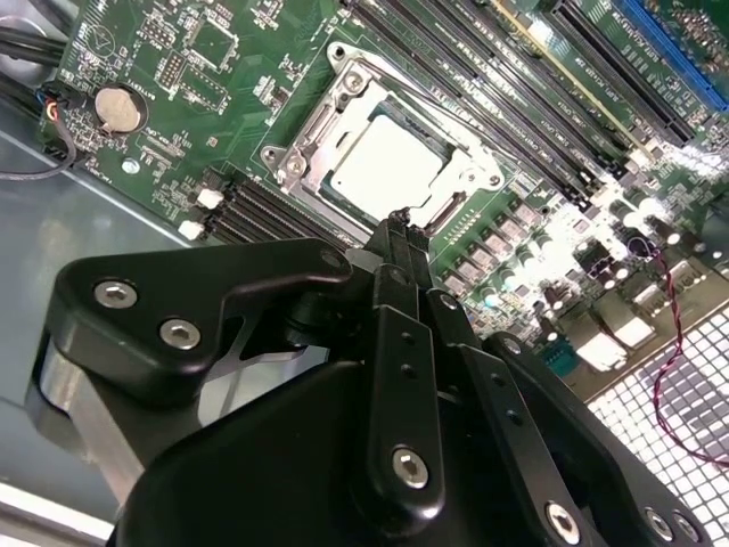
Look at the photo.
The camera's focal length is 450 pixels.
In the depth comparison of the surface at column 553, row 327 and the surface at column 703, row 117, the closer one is the surface at column 703, row 117.
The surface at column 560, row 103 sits 19.9 cm from the camera.
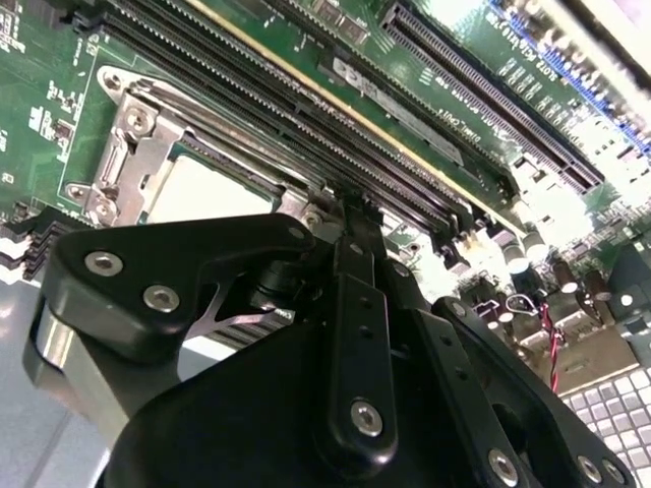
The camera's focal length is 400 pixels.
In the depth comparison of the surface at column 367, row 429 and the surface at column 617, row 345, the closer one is the surface at column 367, row 429.
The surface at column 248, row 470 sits 5.5 cm from the camera.
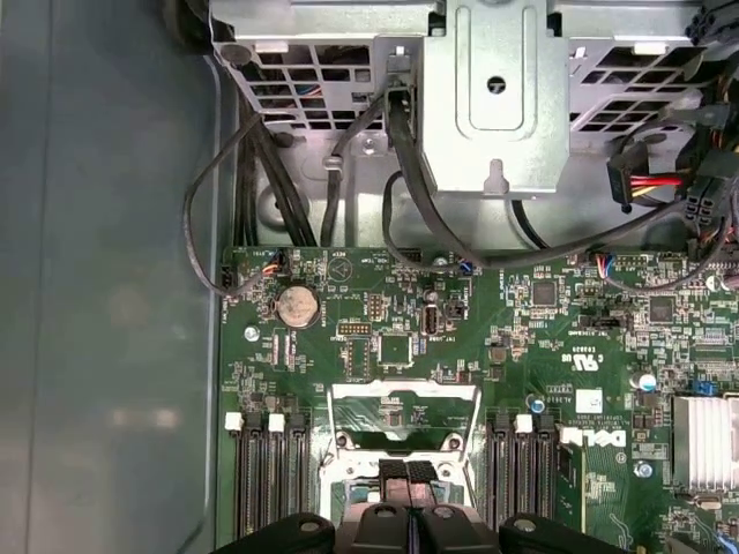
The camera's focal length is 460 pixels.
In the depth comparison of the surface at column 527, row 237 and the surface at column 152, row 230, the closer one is the surface at column 152, row 230.
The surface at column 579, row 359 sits 22.6 cm from the camera.
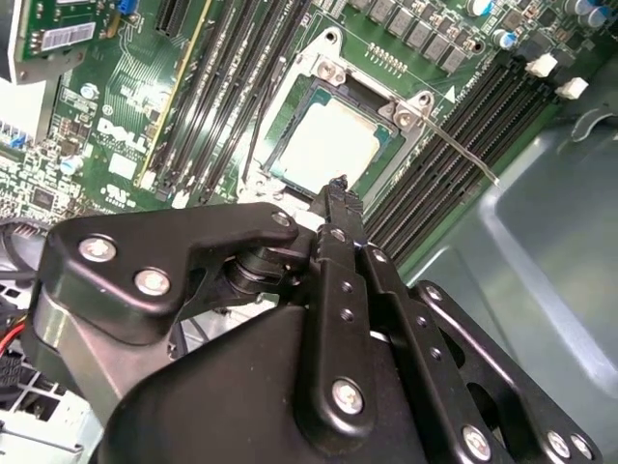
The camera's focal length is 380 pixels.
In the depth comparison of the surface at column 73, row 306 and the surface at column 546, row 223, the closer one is the surface at column 73, row 306.
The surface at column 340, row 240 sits 12.2 cm from the camera.
